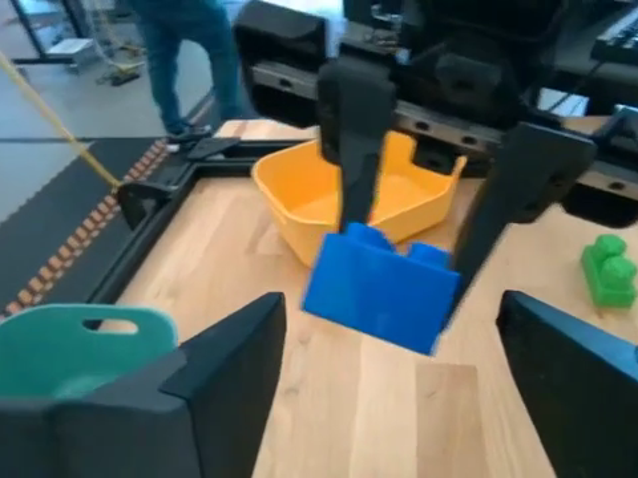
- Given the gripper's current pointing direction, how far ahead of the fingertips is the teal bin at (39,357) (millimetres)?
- 179 millimetres
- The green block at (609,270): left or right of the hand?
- right
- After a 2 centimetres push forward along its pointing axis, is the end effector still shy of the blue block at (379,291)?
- no
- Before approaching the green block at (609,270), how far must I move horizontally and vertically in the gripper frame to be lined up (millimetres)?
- right 214 millimetres; down 94 millimetres
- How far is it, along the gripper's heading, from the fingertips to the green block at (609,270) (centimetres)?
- 24.8 centimetres
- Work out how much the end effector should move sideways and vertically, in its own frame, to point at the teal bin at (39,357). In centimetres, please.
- left 25.0 centimetres; down 13.8 centimetres
